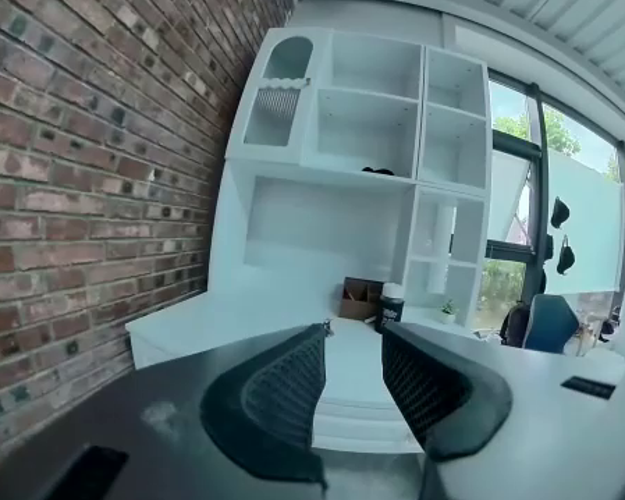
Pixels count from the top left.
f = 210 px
**Question:** Taking 4 centimetres as the threshold, is the surface at (451, 340) beyond it from the camera? Reply YES or NO.
**Answer:** YES

**Question:** Does the surface at (421, 227) appear deeper in the image than the surface at (423, 68)? Reply YES or NO.
**Answer:** YES

**Question:** Figure out whether the surface at (519, 146) or the surface at (370, 291) is nearer the camera. Answer in a sentence.
**Answer:** Between the surface at (370, 291) and the surface at (519, 146), the one more in the foreground is the surface at (370, 291).

**Question:** Does the surface at (245, 286) sit beyond the 200 centimetres mark from the camera? Reply YES or NO.
**Answer:** NO

**Question:** Say the depth of the surface at (532, 114). (Unit: centimeters) Answer in a sentence.
**Answer:** The surface at (532, 114) has a depth from the camera of 91 centimetres.

